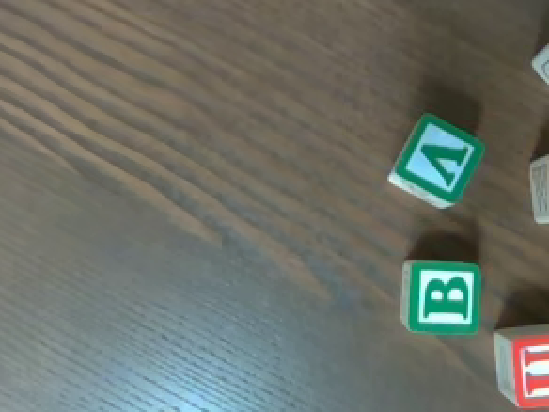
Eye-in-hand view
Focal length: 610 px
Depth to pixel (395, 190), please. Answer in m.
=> 0.287 meters or so.
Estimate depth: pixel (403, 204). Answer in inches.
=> Estimated at 11.3 inches.
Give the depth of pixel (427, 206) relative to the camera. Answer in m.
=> About 0.285 meters.
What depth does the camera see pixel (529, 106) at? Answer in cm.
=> It's 28.3 centimeters away.
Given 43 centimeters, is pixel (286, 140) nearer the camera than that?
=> yes
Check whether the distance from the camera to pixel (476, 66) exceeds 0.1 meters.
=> yes
